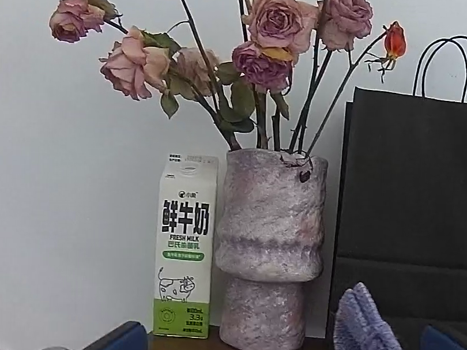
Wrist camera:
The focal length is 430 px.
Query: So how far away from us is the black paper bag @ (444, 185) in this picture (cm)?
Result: 47 centimeters
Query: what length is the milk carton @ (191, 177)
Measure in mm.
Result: 230 millimeters
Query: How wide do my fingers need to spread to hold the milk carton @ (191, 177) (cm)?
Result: 7 centimeters
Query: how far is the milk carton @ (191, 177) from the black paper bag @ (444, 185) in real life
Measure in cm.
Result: 30 centimeters
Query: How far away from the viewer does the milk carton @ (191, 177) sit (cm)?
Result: 52 centimeters
